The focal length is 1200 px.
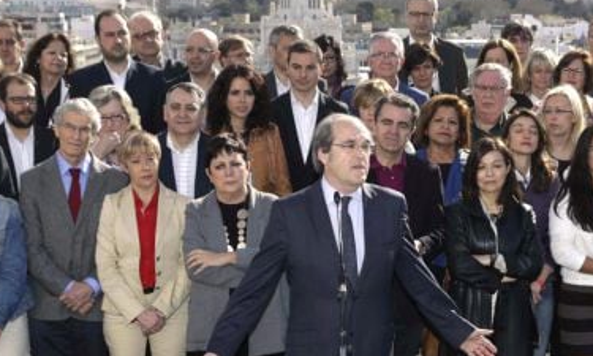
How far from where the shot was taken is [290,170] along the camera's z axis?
6.36 m

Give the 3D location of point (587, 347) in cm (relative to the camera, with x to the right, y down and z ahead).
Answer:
(133, 77, 539)

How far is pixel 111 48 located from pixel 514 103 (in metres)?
2.46

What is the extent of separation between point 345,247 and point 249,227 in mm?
1021

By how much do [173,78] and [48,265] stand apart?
2.65 m

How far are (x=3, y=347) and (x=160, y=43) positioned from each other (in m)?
3.40

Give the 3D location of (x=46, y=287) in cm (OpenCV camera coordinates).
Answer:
(-110, 48, 531)

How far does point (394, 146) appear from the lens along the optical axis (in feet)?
17.7

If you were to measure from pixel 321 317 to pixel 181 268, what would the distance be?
4.18 feet

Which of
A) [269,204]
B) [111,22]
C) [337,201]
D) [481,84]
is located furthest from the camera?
[111,22]

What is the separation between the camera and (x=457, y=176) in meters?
5.72

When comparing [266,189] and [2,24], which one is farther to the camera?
[2,24]

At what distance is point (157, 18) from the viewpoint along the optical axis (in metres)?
8.16

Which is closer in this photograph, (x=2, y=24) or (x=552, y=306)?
(x=552, y=306)

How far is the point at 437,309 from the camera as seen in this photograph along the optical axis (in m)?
4.33

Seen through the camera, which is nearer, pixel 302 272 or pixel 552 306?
pixel 302 272

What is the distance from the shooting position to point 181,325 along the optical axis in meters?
5.33

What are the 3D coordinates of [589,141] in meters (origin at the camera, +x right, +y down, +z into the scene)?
(1.32, -0.17, 5.36)

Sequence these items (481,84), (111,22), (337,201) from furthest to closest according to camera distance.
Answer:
(111,22) → (481,84) → (337,201)

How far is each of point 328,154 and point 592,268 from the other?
170 cm

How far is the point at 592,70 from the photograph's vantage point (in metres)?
7.39

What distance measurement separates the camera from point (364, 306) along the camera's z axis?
4266 millimetres

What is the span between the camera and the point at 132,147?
5.23 metres
